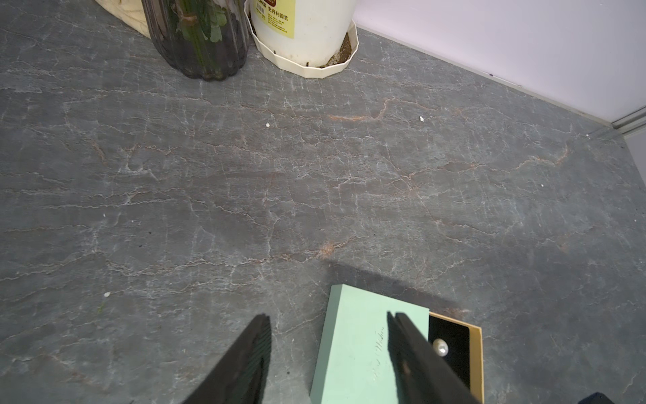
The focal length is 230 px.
Operator: Give an estimate of the distance between the spot at pixel (484, 251) and the spot at pixel (66, 123).
(A) 0.299 m
(B) 0.181 m
(C) 0.812 m
(D) 0.492 m
Robot: (D) 0.492 m
Operator: how far behind the spot at pixel (168, 17), depth-wise, is the spot at pixel (484, 251)?
(A) 0.079 m
(B) 0.120 m
(C) 0.053 m
Robot: (A) 0.079 m
Operator: distance camera the spot at pixel (239, 25)
(A) 0.124 m
(B) 0.248 m
Robot: (B) 0.248 m
Operator: depth check: the spot at pixel (344, 76) beyond the spot at pixel (413, 349)?
(A) Yes
(B) No
Robot: (A) Yes
